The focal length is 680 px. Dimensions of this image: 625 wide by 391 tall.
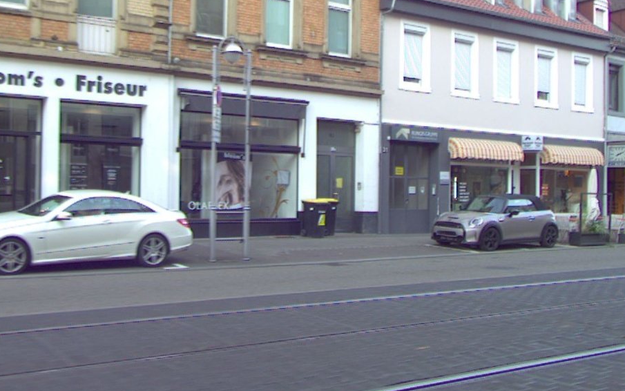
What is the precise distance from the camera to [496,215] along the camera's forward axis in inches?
753

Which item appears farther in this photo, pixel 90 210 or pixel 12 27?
pixel 12 27

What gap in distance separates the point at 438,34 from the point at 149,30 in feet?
36.1

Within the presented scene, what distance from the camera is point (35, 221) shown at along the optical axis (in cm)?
1130

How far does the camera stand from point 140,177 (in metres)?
16.9

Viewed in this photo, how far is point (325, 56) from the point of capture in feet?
67.6

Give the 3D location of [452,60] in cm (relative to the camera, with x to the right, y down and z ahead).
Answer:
(475, -453, 2455)

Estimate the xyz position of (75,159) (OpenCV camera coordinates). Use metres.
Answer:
(-5.87, -0.86, 16.20)

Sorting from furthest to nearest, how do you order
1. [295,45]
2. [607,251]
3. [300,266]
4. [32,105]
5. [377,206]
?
[377,206] > [295,45] > [607,251] > [32,105] > [300,266]

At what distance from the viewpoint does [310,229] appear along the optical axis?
19876 mm

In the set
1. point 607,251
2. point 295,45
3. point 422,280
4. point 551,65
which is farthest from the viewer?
point 551,65

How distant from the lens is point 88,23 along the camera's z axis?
1597 centimetres

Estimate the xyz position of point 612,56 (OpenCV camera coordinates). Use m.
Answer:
(12.25, -5.59, 30.42)

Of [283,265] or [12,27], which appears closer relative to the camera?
[283,265]

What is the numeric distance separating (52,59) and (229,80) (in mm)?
5076

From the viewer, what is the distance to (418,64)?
77.0 feet

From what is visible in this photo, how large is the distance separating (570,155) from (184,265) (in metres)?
19.4

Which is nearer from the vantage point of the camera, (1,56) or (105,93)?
(1,56)

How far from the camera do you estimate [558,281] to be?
1102cm

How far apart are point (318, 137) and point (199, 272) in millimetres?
9972

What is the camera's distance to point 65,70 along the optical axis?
1539 centimetres

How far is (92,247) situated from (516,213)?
12.1m

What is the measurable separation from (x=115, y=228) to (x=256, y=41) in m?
8.50
